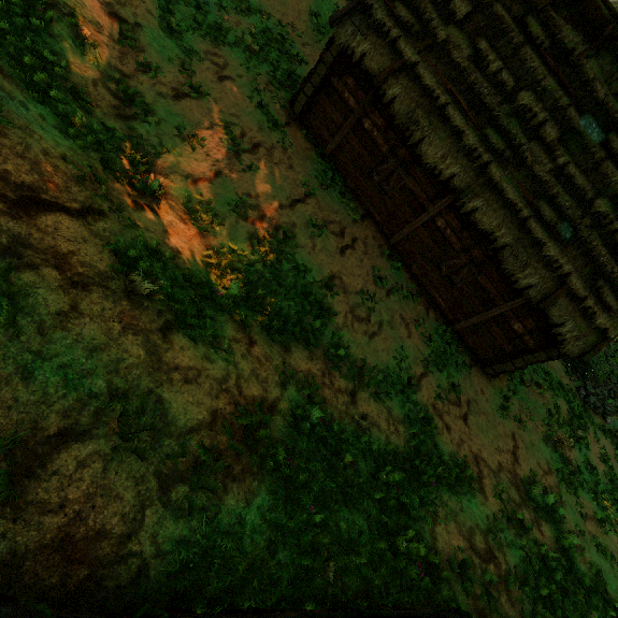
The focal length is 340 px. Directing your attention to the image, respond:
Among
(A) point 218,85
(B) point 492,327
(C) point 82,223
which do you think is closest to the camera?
(C) point 82,223

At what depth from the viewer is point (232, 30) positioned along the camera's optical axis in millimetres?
12413

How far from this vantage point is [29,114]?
17.7 ft

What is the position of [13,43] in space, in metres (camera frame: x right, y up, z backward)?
(-4.94, 4.45, -5.91)

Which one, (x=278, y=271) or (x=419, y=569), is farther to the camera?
(x=278, y=271)

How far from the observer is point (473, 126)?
9.70 meters

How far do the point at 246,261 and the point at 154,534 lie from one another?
622 cm

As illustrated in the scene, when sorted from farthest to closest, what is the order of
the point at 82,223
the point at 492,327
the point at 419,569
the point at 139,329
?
the point at 492,327
the point at 419,569
the point at 82,223
the point at 139,329

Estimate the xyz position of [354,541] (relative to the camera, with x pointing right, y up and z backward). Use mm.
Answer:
(719, -3654, -5431)

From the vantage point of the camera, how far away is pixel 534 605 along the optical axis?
721 cm

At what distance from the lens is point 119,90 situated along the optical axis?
28.2 feet

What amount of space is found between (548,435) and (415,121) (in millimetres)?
12199

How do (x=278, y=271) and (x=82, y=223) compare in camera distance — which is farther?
(x=278, y=271)

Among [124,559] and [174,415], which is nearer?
[124,559]

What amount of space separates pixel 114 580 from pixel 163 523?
562 mm

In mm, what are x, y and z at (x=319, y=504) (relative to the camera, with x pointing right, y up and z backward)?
(174, -3018, -5341)

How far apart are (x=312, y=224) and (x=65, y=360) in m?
8.07

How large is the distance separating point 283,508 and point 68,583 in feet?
7.91

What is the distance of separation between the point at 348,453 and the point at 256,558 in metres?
2.68

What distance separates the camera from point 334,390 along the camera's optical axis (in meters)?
8.21

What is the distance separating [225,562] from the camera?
12.9 ft

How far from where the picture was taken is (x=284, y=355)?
7.76m

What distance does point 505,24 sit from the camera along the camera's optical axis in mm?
9394
